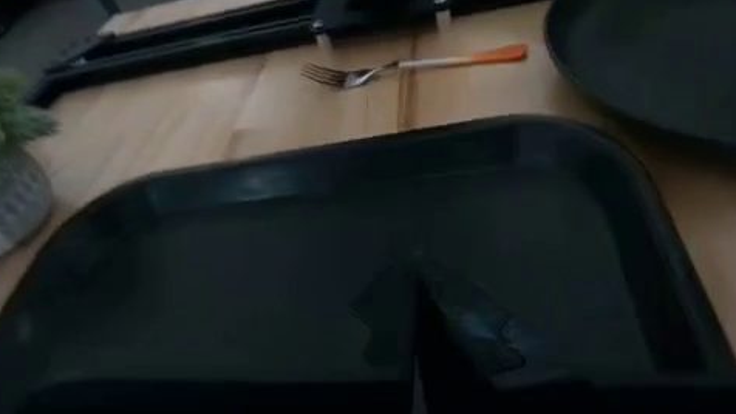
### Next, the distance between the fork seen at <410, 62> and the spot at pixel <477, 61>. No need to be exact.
Close to 5cm.

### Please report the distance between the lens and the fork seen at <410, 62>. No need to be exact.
The depth is 39cm.

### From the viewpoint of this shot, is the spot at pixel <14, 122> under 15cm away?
no

